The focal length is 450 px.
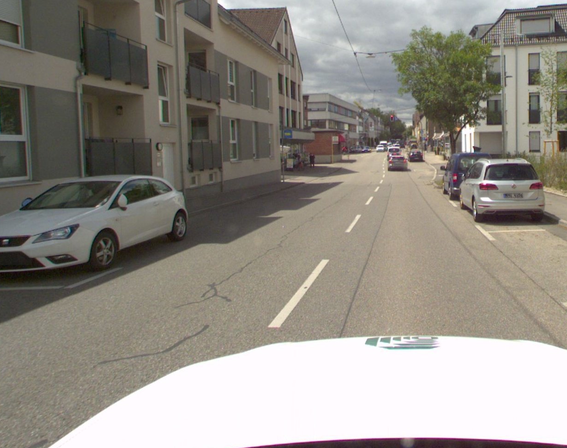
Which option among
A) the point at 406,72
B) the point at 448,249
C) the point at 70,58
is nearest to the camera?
the point at 448,249

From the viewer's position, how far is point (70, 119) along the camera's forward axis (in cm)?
1267

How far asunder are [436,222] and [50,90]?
9711mm

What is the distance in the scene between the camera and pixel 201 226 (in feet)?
40.1

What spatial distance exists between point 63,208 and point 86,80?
6475 mm

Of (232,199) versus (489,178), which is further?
(232,199)

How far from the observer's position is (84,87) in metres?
13.8

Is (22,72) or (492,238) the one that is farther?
(22,72)

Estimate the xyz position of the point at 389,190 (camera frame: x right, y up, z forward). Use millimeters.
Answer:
(5196, 1575, 21349)

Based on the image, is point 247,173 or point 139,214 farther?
point 247,173

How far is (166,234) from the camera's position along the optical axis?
10.0 meters

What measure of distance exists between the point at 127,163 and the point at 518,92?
2796cm

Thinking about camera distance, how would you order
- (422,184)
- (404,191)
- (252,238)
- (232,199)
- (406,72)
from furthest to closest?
1. (422,184)
2. (406,72)
3. (404,191)
4. (232,199)
5. (252,238)

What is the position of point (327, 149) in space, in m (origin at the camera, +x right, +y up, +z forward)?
(6.09, 9.84, 59.98)

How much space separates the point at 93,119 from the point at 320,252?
36.1ft

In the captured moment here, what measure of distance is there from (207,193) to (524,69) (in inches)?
982

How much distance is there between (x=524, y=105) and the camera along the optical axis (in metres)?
30.0

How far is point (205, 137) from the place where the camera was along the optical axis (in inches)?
855

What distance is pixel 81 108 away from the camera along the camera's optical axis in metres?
12.9

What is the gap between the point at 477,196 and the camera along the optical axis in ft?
33.8

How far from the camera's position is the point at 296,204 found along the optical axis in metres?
16.4

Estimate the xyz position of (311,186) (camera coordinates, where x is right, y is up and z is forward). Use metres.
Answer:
(1.77, 2.13, 26.41)

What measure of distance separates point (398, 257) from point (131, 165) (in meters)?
10.0
